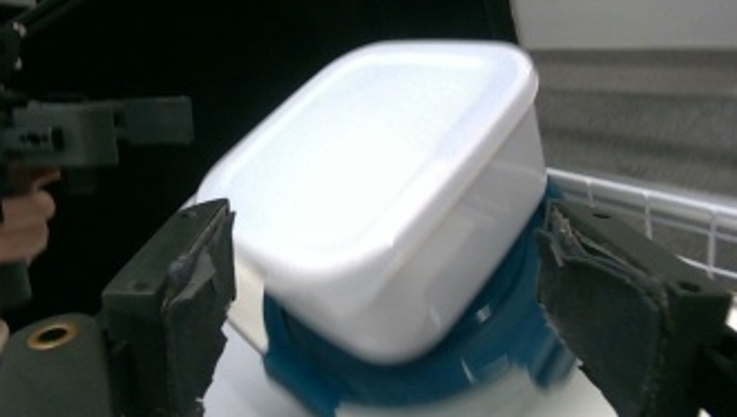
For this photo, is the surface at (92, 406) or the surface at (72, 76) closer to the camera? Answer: The surface at (92, 406).
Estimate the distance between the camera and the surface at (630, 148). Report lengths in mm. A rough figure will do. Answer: 1520 mm.
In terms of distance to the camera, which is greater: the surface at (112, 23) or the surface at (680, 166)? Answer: The surface at (680, 166).
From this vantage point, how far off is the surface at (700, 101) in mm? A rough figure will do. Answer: 1513 mm.
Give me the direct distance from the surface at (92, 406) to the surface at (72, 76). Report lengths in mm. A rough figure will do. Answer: 1144 mm.
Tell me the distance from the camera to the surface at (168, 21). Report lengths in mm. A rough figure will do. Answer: 1109 mm.
